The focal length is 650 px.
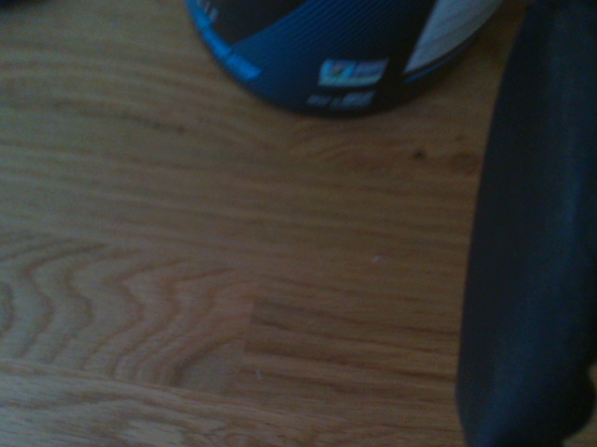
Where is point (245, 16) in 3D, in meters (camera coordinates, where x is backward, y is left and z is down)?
(-0.194, 0.016, -0.061)

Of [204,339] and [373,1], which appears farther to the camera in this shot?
[204,339]

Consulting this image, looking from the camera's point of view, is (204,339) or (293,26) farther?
(204,339)

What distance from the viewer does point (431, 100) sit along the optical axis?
272mm

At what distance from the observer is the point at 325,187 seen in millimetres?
267

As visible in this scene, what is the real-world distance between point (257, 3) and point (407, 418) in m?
0.168

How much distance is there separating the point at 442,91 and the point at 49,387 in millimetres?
198

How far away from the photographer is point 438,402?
261 mm

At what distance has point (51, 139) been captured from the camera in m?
0.268

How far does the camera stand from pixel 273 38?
0.649ft

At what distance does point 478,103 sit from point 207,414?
16.7 centimetres

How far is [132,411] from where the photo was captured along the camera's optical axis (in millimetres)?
257

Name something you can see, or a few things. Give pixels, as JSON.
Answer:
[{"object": "dark tong grip", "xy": [544, 248]}]

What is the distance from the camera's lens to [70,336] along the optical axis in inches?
10.21

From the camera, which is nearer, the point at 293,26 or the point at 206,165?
the point at 293,26

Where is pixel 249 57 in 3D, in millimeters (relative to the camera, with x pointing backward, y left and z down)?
(-217, 16, -56)

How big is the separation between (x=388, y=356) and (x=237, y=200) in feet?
0.287

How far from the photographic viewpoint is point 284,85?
0.744 ft
